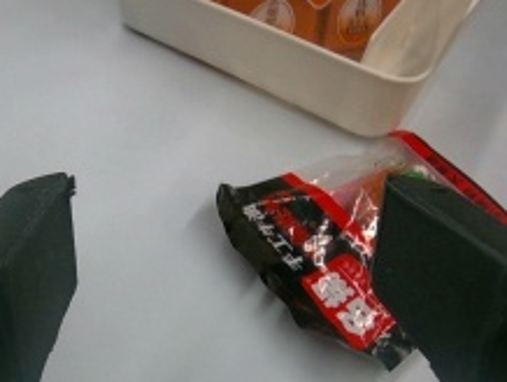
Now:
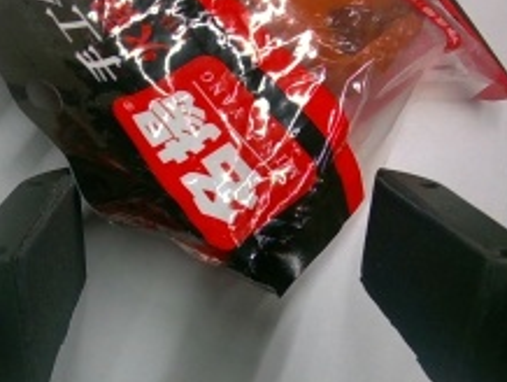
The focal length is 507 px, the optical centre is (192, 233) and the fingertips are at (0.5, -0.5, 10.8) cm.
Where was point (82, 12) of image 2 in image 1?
[283, 237]
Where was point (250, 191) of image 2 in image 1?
[372, 320]
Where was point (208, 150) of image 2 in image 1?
[348, 300]
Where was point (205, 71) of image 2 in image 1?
[344, 261]
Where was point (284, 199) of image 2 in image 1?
[390, 323]
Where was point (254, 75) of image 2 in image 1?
[370, 262]
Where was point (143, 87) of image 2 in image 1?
[314, 271]
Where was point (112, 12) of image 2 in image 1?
[297, 236]
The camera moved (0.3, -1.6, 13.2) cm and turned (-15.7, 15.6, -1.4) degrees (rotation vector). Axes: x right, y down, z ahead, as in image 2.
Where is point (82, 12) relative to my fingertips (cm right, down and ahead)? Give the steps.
Same point in image 1: (283, 237)
Lens distortion: small
With the camera's turn undone = (283, 237) rotated by (15.7, -15.6, 1.4) degrees = (145, 95)
Shift in y = 95 − 12 = 83 px
Pixels from centre = 95 − 233 = -138 px
Depth = (focal length × move down − pixels from centre × move ahead) ÷ shift = (507 × (-1.6) − (-138) × 13.2) ÷ 83 = (-811.2 − (-1821.6)) ÷ 83 = 1010.4 ÷ 83 = 12.2 cm
Right of the camera = (x − centre x) × depth ÷ focal length = (82 − 192) × 12.2 ÷ 507 = -2.6 cm
Down from the camera = (y − centre y) × depth ÷ focal length = (12 − 233) × 12.2 ÷ 507 = -5.3 cm
From the fingertips = (right, down, depth) − fingertips = (-2.6, -5.3, 12.2) − (0.5, -0.5, 10.8) = (-3.1, -4.8, 1.4) cm
Is that point where the fingertips would close? no
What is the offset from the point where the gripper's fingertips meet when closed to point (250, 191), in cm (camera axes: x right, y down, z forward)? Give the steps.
Same point in image 1: (372, 320)
Lens distortion: small
With the camera's turn undone = (372, 320) rotated by (15.7, -15.6, 1.4) degrees = (225, 181)
Shift in x = 225 − 250 = -25 px
Pixels from centre = 225 − 192 = 33 px
Depth = (focal length × move right − pixels from centre × move ahead) ÷ shift = (507 × 0.3 − 33 × 13.2) ÷ (-25) = (152.1 − 435.6) ÷ (-25) = -283.5 ÷ (-25) = 11.3 cm
Right of the camera = (x − centre x) × depth ÷ focal length = (250 − 192) × 11.3 ÷ 507 = 1.3 cm
Down from the camera = (y − centre y) × depth ÷ focal length = (191 − 233) × 11.3 ÷ 507 = -0.9 cm
From the fingertips = (right, down, depth) − fingertips = (1.3, -0.9, 11.3) − (0.5, -0.5, 10.8) = (0.8, -0.4, 0.5) cm
Is that point where the fingertips would close? maybe
